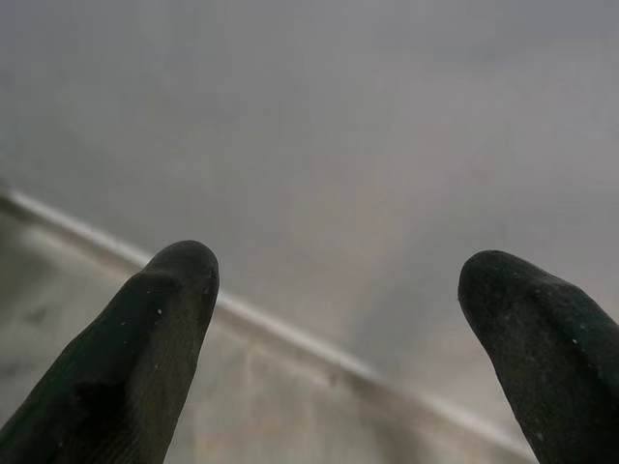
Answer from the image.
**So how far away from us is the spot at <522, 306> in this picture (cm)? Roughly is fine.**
about 8 centimeters

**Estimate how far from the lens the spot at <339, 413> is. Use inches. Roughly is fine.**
about 30 inches

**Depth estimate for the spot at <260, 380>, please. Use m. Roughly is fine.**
about 0.78 meters

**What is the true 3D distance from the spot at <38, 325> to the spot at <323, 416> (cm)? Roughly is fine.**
about 60 centimeters

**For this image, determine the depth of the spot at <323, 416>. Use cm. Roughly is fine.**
about 76 centimeters

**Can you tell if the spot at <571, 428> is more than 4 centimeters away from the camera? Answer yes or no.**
yes

